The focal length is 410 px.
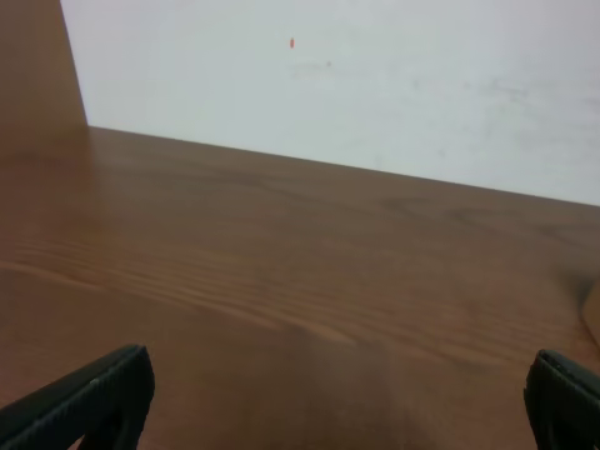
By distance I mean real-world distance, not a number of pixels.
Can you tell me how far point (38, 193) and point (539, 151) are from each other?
656 millimetres

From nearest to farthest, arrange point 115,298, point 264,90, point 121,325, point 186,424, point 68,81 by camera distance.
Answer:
point 186,424, point 121,325, point 115,298, point 264,90, point 68,81

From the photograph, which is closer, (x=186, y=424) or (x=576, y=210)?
(x=186, y=424)

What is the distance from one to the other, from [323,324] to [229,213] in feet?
0.683

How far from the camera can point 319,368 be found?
0.303 metres

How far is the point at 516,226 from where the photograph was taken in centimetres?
48.7

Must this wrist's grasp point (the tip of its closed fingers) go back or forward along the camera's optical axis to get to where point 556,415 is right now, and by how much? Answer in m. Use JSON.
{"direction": "back", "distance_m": 0.017}

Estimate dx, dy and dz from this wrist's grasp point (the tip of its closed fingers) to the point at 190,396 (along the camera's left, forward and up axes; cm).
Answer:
(8.2, 18.7, -8.3)

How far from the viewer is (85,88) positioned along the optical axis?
27.55 inches

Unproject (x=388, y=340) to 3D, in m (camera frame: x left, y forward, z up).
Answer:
(-0.072, 0.326, -0.094)

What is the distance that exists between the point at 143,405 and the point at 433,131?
55.6 cm

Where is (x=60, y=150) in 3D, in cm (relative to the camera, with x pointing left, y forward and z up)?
(35.4, 63.5, 11.1)

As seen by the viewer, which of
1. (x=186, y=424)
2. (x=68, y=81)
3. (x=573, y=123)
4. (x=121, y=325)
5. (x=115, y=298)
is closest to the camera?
(x=186, y=424)

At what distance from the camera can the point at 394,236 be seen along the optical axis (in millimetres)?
460

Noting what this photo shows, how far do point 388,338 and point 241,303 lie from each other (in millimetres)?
129

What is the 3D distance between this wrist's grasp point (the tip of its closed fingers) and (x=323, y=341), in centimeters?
23.7

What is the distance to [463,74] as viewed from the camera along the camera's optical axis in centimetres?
52.2

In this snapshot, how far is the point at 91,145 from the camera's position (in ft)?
2.151

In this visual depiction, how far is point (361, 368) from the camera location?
30.3 cm

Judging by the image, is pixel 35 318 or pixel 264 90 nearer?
pixel 35 318

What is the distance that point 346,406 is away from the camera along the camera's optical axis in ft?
0.903

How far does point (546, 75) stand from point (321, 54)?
298 millimetres

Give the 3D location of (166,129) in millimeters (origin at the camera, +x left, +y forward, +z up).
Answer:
(219, 697, 159)

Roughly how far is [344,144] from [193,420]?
0.455m

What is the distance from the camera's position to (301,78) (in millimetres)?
588

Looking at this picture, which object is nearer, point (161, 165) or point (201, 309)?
point (201, 309)

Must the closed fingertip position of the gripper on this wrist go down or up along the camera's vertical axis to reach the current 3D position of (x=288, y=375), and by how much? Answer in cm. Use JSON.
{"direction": "down", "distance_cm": 7.6}
